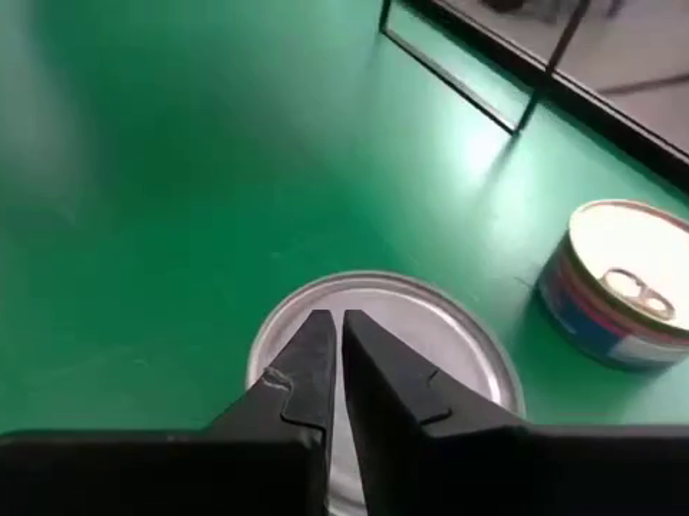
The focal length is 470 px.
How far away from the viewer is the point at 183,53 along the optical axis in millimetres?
404

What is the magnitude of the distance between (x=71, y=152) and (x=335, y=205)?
0.597 ft

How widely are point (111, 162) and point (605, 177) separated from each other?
0.377 meters

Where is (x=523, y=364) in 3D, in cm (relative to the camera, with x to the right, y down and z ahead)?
(9.3, 5.6, 25.3)

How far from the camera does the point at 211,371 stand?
0.214 meters

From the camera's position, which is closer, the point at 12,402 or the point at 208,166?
the point at 12,402

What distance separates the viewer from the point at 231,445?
33 millimetres

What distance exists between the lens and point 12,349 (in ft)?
0.658

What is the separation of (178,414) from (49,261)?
0.380 ft

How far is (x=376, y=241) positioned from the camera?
29.3 cm

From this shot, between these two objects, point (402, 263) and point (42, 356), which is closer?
point (42, 356)

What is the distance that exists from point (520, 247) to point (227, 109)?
239mm

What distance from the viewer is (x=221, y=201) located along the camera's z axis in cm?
29.0

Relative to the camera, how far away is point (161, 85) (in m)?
0.364

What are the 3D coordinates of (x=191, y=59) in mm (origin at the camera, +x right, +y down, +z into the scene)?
(-138, -179, 399)

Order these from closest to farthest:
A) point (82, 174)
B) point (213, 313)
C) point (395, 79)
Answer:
1. point (213, 313)
2. point (82, 174)
3. point (395, 79)

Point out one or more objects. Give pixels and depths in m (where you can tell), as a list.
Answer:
- silver-lidded can (434,327)
- gold-lidded can (649,280): 0.249 m

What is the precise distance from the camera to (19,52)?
0.360m
